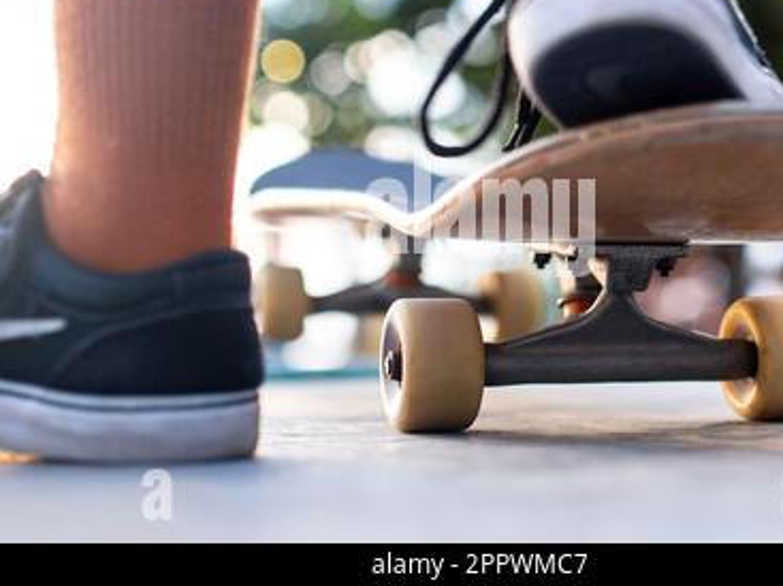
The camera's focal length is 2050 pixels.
Going straight from the white rubber sole seen at (634, 7) to the shoe lace seen at (500, 79) covers 0.23 meters.
In this image, the skateboard truck seen at (602, 346) is behind the sneaker sole seen at (632, 41) by roughly 0.18 meters.
The camera sees the white rubber sole seen at (634, 7) at a depth of 0.89 meters.
